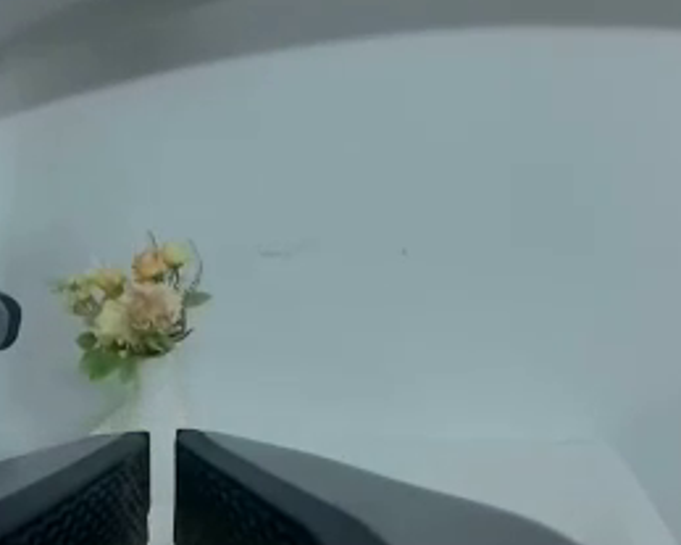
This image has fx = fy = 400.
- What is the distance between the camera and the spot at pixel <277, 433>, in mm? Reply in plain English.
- Estimated at 635 millimeters.
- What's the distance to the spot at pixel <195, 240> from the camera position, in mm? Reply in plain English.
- Somewhere near 574 millimeters.
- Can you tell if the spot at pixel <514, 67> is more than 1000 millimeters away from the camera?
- no
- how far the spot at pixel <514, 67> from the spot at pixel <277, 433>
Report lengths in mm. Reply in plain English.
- About 624 millimeters, straight-line.
